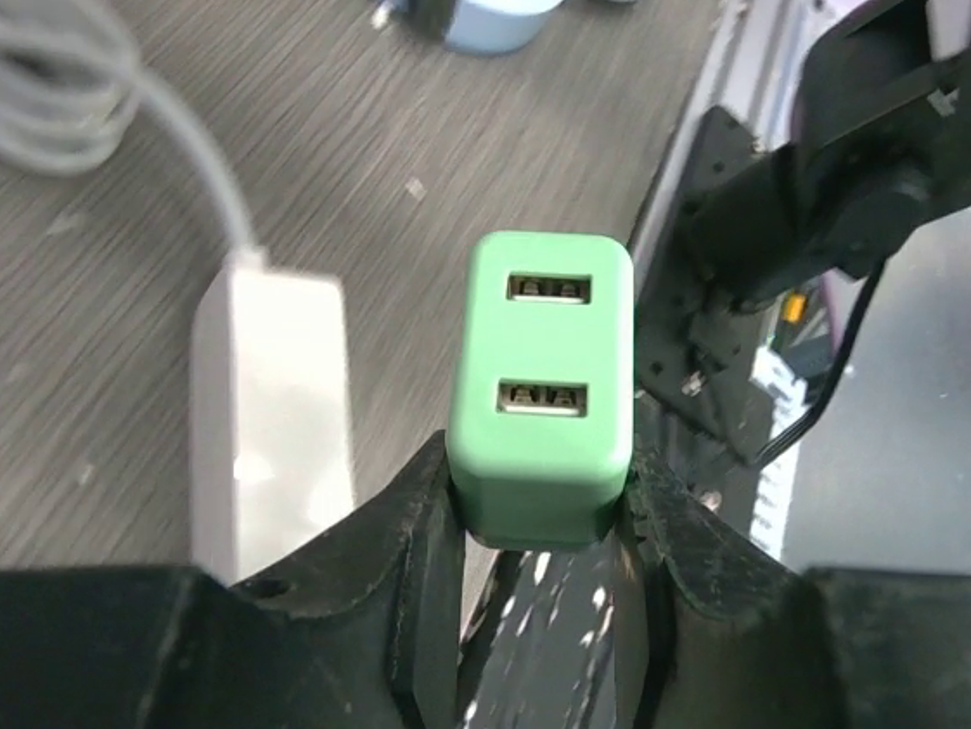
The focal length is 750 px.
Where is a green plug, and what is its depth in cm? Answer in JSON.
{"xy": [542, 381], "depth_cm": 10.3}
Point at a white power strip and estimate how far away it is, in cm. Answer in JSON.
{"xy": [272, 407], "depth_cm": 19.5}
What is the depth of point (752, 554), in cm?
8.5
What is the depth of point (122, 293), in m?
0.228
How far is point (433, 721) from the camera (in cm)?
9.7
